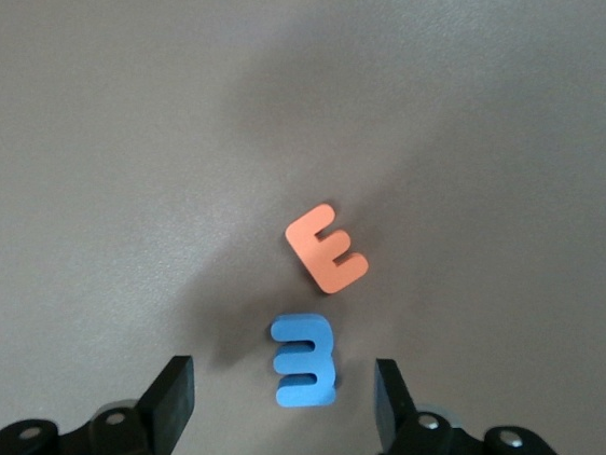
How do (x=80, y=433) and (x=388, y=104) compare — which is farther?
(x=388, y=104)

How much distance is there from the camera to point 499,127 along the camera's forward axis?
0.523 feet

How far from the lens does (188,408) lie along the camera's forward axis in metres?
0.151

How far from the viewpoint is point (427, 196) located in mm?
164

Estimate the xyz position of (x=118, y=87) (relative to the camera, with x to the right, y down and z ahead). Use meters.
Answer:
(-0.071, -0.054, 0.161)

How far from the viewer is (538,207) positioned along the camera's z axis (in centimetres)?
16.3

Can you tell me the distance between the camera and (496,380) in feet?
0.566

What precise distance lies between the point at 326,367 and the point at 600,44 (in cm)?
16.2

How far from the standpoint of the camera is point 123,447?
9.4 centimetres

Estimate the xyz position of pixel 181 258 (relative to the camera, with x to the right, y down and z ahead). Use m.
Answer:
(-0.049, 0.012, 0.169)

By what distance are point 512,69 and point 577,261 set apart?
80 mm

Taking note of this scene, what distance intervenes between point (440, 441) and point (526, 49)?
0.141 meters

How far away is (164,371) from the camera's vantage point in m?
0.140

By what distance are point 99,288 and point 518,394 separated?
18.0 cm

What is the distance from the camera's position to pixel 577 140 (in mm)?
159

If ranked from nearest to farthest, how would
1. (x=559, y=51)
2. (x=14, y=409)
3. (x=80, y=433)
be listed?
(x=80, y=433)
(x=559, y=51)
(x=14, y=409)

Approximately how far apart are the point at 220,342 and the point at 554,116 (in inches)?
6.30

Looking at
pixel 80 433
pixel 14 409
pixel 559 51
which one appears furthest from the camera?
pixel 14 409

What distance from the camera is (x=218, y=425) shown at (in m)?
0.178

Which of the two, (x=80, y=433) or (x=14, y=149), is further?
(x=14, y=149)

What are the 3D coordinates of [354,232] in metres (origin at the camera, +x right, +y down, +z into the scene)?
(0.020, 0.002, 0.166)

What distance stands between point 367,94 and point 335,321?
91 mm
